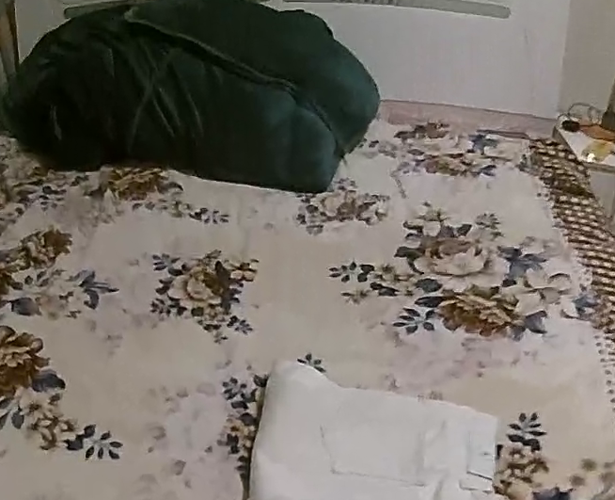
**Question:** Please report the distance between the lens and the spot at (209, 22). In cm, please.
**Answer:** From the viewpoint of this photo, the spot at (209, 22) is 138.9 centimeters away.

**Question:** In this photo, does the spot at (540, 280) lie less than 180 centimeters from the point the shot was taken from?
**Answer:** yes

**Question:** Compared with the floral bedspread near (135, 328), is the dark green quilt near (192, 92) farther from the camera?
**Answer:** yes

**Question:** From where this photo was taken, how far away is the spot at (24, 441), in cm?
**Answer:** In this image, the depth of the spot at (24, 441) is roughly 71.1 centimeters.

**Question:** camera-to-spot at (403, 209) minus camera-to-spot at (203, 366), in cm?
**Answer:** Compared with the spot at (203, 366), the spot at (403, 209) is farther from the lens by 39.1 centimeters.

